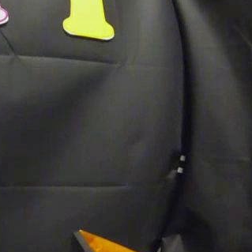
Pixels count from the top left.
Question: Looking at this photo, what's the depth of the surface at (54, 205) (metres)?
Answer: 0.673 metres

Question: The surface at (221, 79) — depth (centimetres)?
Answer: 79.1 centimetres

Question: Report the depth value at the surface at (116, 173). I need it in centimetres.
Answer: 77.0 centimetres

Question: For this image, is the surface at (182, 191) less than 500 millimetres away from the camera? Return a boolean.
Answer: false

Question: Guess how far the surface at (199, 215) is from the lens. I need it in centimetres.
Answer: 82.8 centimetres

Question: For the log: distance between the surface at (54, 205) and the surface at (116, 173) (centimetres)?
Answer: 21.3 centimetres

